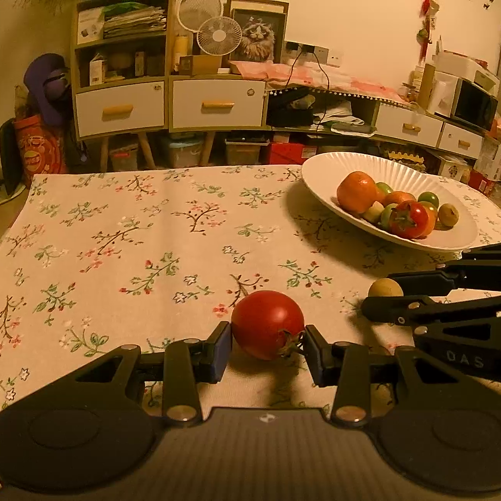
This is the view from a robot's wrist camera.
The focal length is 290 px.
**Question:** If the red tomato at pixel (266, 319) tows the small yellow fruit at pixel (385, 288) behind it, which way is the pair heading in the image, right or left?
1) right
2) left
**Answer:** 2

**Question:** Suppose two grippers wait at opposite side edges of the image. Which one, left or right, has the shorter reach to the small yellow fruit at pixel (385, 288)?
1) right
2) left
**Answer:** 1

